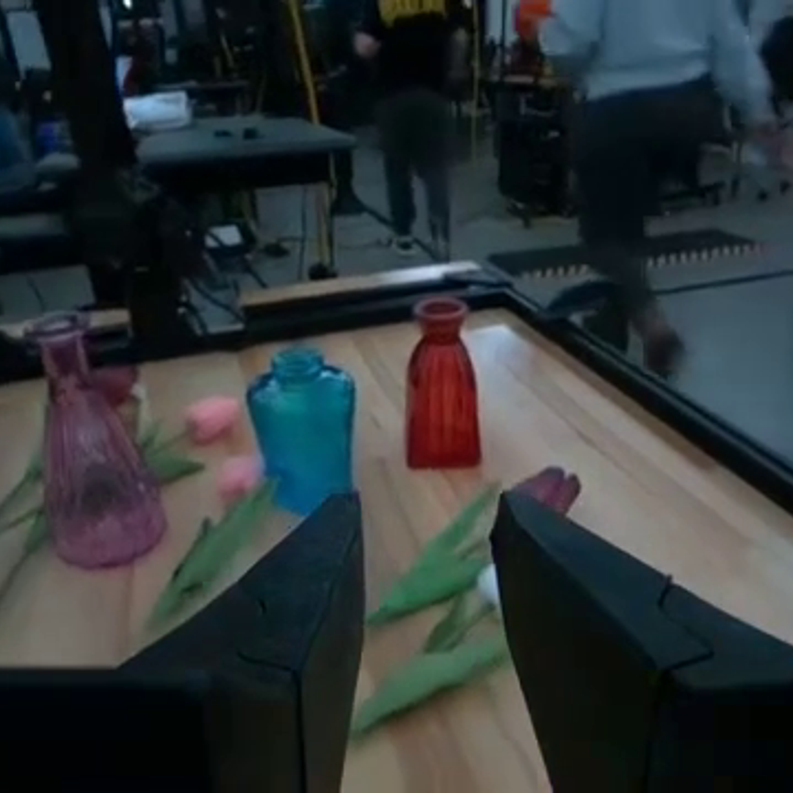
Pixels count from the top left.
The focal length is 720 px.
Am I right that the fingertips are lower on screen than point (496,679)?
nope
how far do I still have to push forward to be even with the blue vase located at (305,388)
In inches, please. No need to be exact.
12 in
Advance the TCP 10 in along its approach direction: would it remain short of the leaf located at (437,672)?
nope
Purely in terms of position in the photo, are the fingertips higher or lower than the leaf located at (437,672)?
higher
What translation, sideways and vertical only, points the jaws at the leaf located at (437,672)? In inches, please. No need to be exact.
right by 1 in, down by 7 in
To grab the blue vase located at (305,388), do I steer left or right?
left
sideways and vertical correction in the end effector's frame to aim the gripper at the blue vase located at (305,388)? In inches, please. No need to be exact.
left by 2 in, down by 4 in
